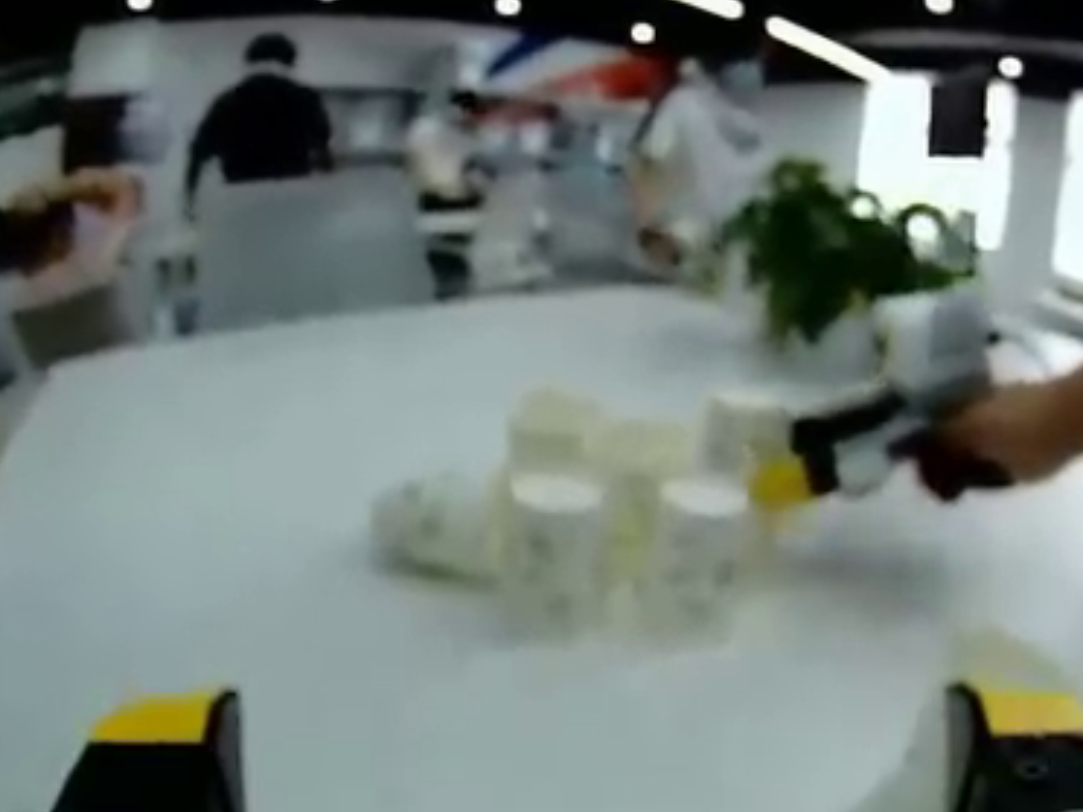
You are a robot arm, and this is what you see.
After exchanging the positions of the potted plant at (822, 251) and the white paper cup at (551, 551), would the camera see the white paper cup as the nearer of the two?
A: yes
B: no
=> B
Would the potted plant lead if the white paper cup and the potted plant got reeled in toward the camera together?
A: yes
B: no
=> B
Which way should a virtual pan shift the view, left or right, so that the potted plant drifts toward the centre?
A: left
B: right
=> B
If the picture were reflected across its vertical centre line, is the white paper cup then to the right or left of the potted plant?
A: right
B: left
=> A
